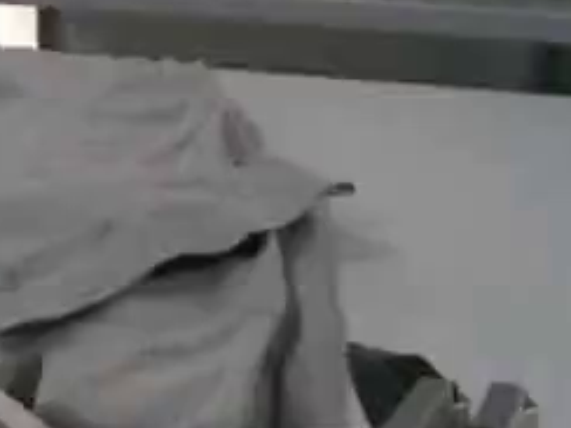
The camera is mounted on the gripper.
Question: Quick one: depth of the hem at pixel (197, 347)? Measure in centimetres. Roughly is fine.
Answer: 26

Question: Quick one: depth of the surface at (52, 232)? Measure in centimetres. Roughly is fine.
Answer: 32

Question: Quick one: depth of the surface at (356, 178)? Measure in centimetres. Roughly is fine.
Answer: 41

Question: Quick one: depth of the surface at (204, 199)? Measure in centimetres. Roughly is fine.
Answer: 35

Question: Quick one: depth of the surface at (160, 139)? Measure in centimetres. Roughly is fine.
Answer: 43

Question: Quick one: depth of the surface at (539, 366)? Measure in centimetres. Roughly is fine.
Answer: 28

